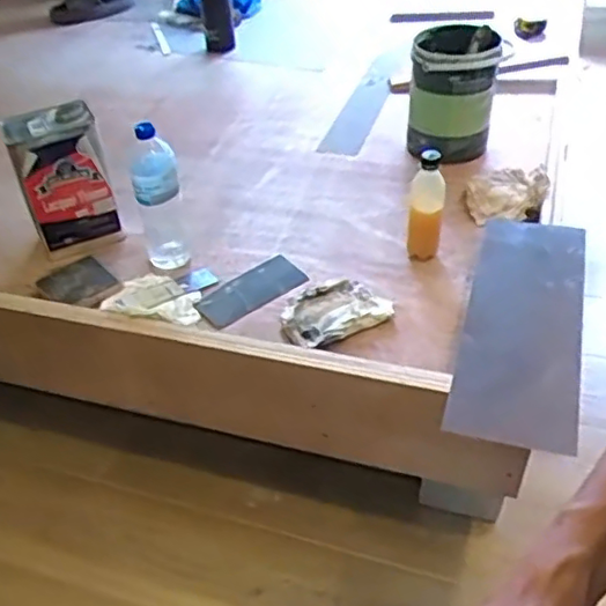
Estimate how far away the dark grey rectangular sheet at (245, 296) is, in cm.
115.0
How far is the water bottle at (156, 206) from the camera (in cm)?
112.7
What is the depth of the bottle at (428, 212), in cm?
114.2
